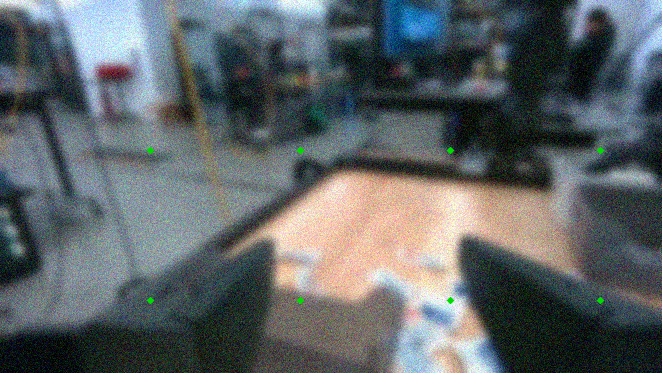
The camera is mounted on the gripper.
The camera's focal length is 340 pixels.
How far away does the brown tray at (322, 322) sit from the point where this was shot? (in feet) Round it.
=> 1 foot.
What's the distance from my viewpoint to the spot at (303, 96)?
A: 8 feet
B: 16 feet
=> B: 16 feet
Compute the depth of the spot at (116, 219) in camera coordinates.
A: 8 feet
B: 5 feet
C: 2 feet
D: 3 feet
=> A: 8 feet
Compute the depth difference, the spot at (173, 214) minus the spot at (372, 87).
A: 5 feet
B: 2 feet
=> A: 5 feet
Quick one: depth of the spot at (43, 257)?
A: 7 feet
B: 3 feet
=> A: 7 feet
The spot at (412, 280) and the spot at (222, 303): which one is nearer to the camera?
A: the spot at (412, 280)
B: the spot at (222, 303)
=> B: the spot at (222, 303)
